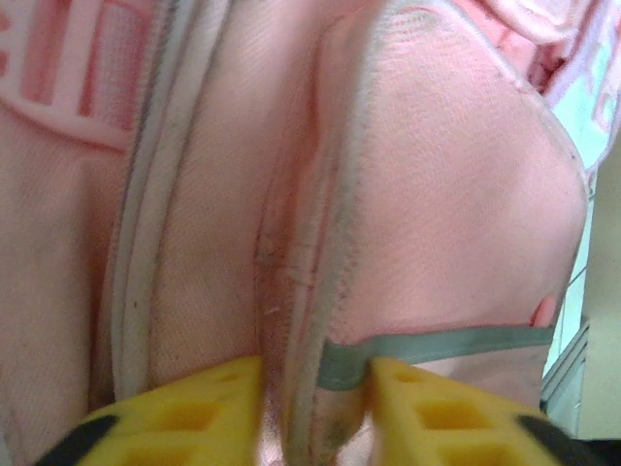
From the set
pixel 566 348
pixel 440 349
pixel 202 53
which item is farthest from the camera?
pixel 566 348

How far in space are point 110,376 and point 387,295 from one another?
64 mm

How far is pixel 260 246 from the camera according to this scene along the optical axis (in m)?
0.09

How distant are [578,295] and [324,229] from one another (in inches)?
23.08

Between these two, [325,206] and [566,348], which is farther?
[566,348]

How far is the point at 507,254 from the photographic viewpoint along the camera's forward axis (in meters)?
0.13

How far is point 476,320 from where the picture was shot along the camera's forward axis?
12.0 centimetres

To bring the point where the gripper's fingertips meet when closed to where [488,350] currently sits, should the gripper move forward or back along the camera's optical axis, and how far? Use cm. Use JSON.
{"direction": "forward", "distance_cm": 3.4}

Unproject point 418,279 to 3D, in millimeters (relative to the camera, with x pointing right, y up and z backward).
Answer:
(28, -11, -99)

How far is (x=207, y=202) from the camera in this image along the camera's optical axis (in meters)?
0.08

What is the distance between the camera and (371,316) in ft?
0.29

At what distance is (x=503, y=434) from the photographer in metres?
0.06

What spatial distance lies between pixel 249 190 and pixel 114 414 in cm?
4.9

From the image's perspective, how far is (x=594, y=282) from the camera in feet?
1.87

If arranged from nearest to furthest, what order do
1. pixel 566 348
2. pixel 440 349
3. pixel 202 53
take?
pixel 202 53, pixel 440 349, pixel 566 348

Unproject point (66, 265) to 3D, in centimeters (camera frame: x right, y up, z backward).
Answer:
(-5.0, -0.6, -7.9)

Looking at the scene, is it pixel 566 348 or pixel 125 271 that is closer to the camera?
pixel 125 271

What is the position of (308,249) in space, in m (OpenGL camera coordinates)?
(0.000, -0.003, -0.082)

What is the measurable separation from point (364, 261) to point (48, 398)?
2.80 inches

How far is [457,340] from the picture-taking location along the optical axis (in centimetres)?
11.4

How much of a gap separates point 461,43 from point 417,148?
0.098ft

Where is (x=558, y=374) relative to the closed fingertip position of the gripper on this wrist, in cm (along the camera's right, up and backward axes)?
(33.5, -15.3, -41.7)

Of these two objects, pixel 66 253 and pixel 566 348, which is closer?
pixel 66 253

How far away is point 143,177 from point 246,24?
0.04 m

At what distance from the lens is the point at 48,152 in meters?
0.08

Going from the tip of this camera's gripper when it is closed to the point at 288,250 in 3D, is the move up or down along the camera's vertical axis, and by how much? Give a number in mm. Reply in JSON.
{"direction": "up", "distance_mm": 31}

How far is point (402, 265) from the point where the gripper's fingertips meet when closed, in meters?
0.03
